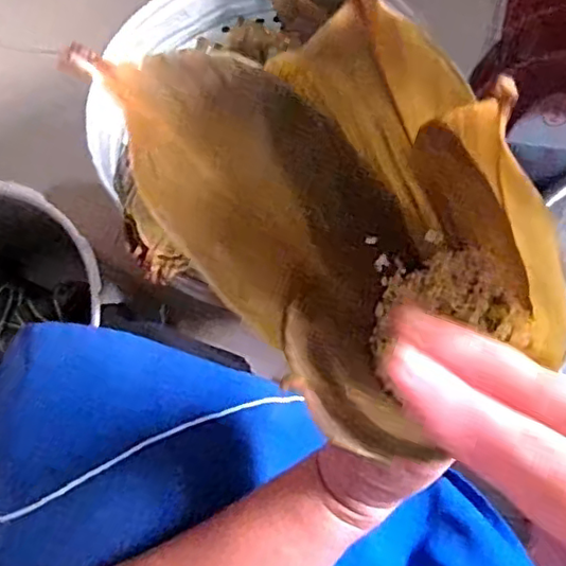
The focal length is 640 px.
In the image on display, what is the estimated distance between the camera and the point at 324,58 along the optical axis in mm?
150

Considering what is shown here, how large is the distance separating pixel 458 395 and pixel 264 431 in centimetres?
29.8

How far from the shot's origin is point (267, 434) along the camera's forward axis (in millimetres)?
457

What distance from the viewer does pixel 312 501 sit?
34.7 cm

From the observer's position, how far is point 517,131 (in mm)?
743

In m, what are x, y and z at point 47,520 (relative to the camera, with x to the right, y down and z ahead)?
(-0.127, 0.128, 0.389)

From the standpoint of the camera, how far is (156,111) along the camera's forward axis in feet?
0.511

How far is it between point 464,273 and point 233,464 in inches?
8.58

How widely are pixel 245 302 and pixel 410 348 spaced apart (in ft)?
0.159

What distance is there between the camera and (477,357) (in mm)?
181

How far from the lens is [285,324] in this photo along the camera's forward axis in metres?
0.198

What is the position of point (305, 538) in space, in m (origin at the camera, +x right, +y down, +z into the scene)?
(0.014, 0.129, 0.348)

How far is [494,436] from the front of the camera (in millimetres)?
165

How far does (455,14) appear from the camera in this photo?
1.281 metres

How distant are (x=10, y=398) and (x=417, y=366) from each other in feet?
1.068

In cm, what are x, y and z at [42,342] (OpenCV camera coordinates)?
(-14.7, 3.4, 42.7)
